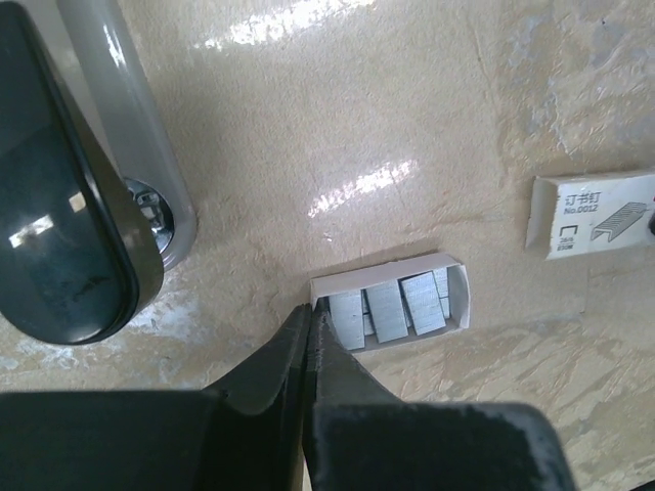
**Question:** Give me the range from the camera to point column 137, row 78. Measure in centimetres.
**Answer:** ~11.7 centimetres

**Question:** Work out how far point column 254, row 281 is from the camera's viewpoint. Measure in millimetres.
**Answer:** ~149 millimetres

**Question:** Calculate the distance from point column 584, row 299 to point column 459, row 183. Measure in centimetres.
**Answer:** ~9.3 centimetres

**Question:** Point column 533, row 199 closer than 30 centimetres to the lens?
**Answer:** yes

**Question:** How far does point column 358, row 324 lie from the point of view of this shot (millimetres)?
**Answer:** ~145 millimetres

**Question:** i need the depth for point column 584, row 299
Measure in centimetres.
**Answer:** ~18.6 centimetres

